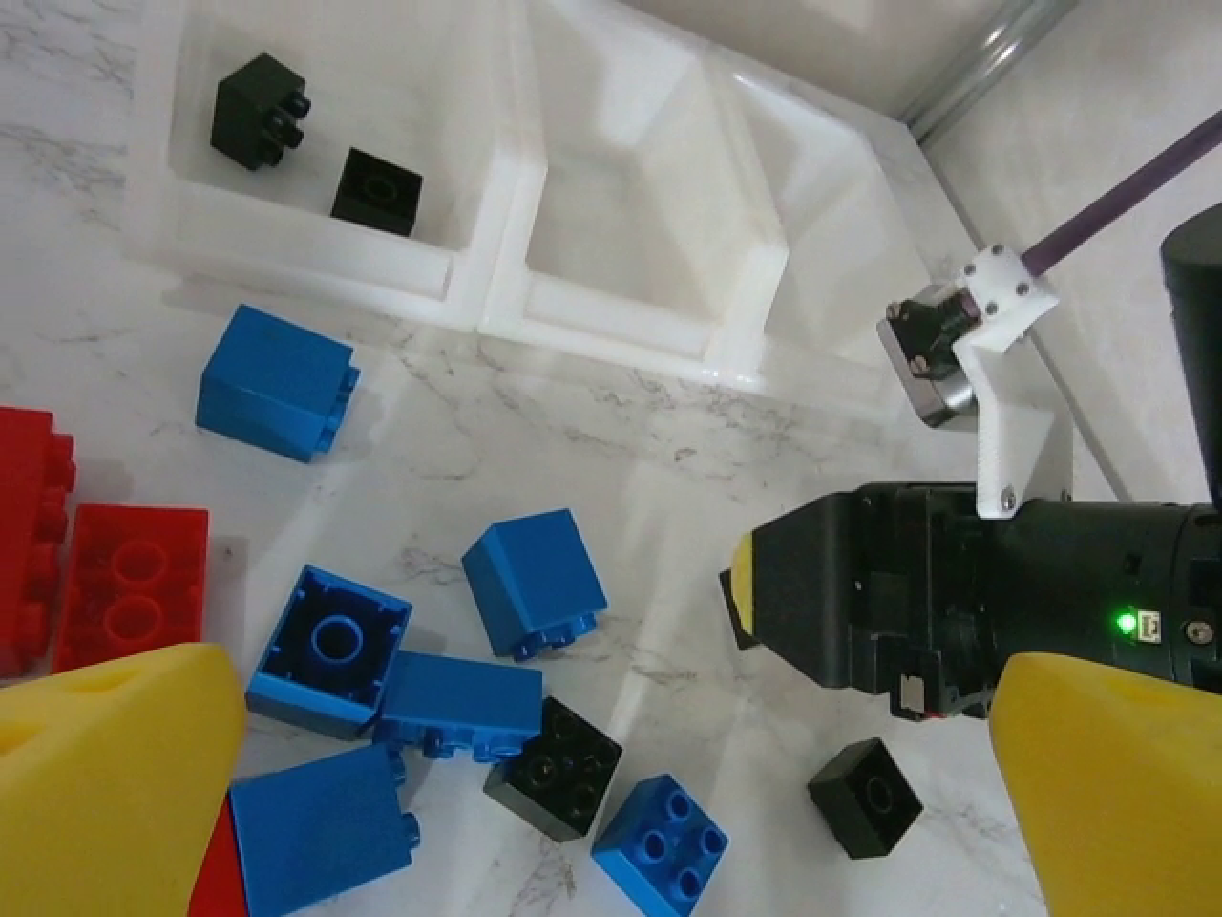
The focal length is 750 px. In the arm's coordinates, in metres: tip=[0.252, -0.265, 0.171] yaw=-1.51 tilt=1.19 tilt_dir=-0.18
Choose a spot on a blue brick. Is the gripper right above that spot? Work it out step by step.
Blue brick: at (325, 667)
Spot straight below the gripper: (357, 820)
Gap right in the picture: about -0.017 m
Gap up in the picture: about 0.034 m
Picture right, in the arm's axes = (cos(yaw), sin(yaw)) = (cos(-1.51), sin(-1.51)) = (0.061, -0.998)
Picture up, in the arm's axes = (-sin(yaw), cos(yaw)) = (0.998, 0.061)
Move = gap right * picture right + gap up * picture up = -0.017 * (0.061, -0.998) + 0.034 * (0.998, 0.061) = (0.033, 0.019) m
New position = tip + move = (0.252, -0.265) + (0.033, 0.019) = (0.285, -0.246) m
Length of the move = sqrt(0.033^2 + 0.019^2) = 0.038 m
Lined up (within 0.02 m)? 0.038 >= 0.02, so no
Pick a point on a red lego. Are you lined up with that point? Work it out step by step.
Red lego: at (35, 457)
Spot straight below the gripper: (357, 820)
Gap right in the picture: about -0.100 m
Gap up in the picture: about 0.075 m
Picture right, in the arm's axes = (cos(yaw), sin(yaw)) = (cos(-1.51), sin(-1.51)) = (0.061, -0.998)
Picture up, in the arm's axes = (-sin(yaw), cos(yaw)) = (0.998, 0.061)
Move = gap right * picture right + gap up * picture up = -0.100 * (0.061, -0.998) + 0.075 * (0.998, 0.061) = (0.069, 0.104) m
New position = tip + move = (0.252, -0.265) + (0.069, 0.104) = (0.321, -0.161) m
Length of the move = sqrt(0.069^2 + 0.104^2) = 0.125 m
Lined up (within 0.02 m)? 0.125 >= 0.02, so no
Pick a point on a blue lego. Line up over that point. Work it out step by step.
Blue lego: at (277, 383)
Spot straight below the gripper: (357, 820)
Gap right in the picture: about -0.051 m
Gap up in the picture: about 0.120 m
Picture right, in the arm's axes = (cos(yaw), sin(yaw)) = (cos(-1.51), sin(-1.51)) = (0.061, -0.998)
Picture up, in the arm's axes = (-sin(yaw), cos(yaw)) = (0.998, 0.061)
Move = gap right * picture right + gap up * picture up = -0.051 * (0.061, -0.998) + 0.120 * (0.998, 0.061) = (0.117, 0.058) m
New position = tip + move = (0.252, -0.265) + (0.117, 0.058) = (0.369, -0.207) m
Length of the move = sqrt(0.117^2 + 0.058^2) = 0.131 m
Lined up to begin with (within 0.02 m)? 0.131 >= 0.02, so no
